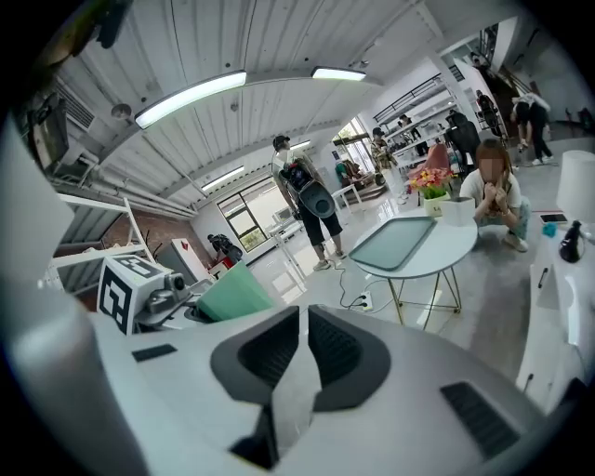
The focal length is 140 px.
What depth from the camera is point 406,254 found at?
37.8cm

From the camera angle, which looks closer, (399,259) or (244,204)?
(399,259)

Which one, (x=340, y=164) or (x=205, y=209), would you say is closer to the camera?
(x=205, y=209)

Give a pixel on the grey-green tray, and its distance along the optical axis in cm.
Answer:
(399, 241), 46.4 cm

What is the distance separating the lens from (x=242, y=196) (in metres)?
4.412

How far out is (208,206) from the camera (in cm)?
411.9

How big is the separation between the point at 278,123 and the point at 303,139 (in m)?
1.383

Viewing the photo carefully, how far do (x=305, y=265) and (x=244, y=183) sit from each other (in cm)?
366.2

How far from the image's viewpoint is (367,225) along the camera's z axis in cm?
251.2

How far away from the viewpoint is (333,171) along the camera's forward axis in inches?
194.97

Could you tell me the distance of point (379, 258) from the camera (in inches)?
17.35

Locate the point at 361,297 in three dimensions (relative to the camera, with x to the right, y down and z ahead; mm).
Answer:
(507, 529, 1093)

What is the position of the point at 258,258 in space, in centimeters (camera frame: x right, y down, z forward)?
(-140.8, 74.5, 445.0)

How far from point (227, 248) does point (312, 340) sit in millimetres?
4204

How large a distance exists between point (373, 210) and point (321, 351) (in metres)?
3.464

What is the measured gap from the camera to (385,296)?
1.003 metres

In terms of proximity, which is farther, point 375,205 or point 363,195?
point 363,195

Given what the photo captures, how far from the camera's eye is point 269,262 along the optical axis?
3581 millimetres
